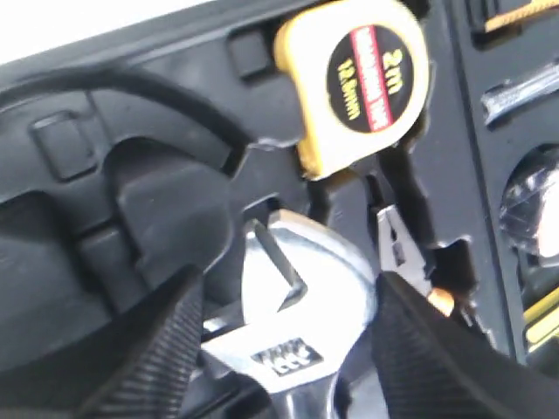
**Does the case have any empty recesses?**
Yes, some of the molded recesses are empty.

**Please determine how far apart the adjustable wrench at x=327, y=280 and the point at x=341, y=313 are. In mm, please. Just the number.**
12

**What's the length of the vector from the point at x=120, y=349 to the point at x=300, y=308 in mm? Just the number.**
58

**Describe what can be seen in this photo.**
A dark molded tool case holds a yellow tape measure and several other tools, with some recesses left empty. A silver adjustable wrench lies between the two dark gripper fingers at the bottom of the view.

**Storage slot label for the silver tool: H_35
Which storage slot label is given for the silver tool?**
H_35

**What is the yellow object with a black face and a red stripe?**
A tape measure

